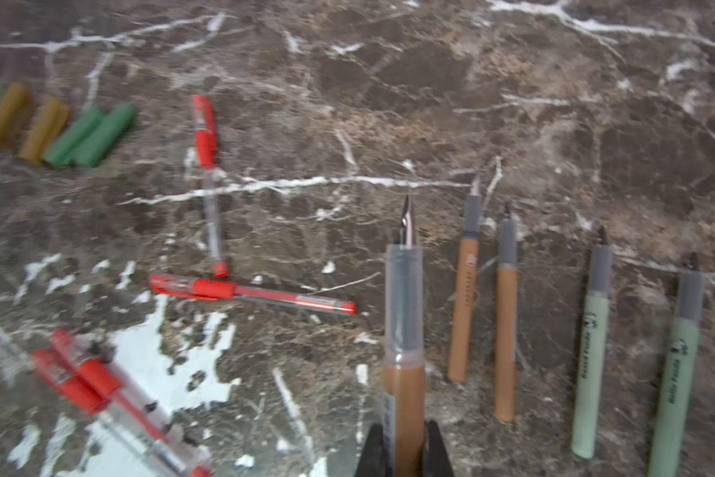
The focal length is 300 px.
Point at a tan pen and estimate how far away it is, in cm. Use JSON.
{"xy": [469, 247], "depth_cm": 19.1}
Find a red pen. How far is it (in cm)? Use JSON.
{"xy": [176, 285], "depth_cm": 21.0}
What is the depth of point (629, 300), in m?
0.183
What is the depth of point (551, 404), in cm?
17.3
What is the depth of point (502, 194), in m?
0.208
